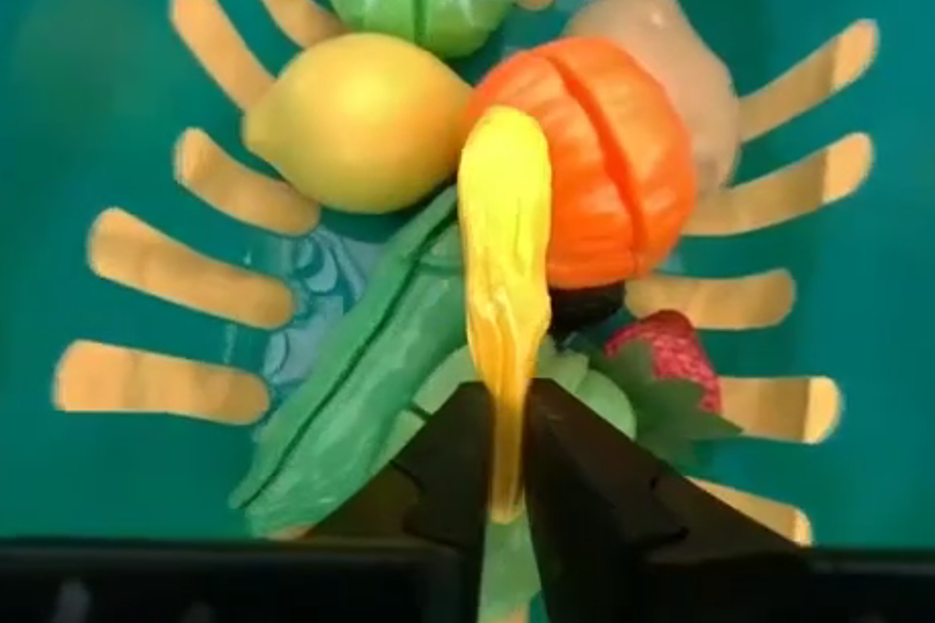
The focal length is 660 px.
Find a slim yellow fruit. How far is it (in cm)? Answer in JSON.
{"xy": [507, 152], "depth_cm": 9.7}
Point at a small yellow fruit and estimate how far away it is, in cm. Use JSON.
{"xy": [352, 123], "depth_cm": 14.5}
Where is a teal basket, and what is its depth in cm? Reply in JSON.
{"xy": [47, 86], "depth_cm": 10.2}
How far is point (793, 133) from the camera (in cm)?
16.0
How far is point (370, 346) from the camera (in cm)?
14.8
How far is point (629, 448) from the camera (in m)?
0.078
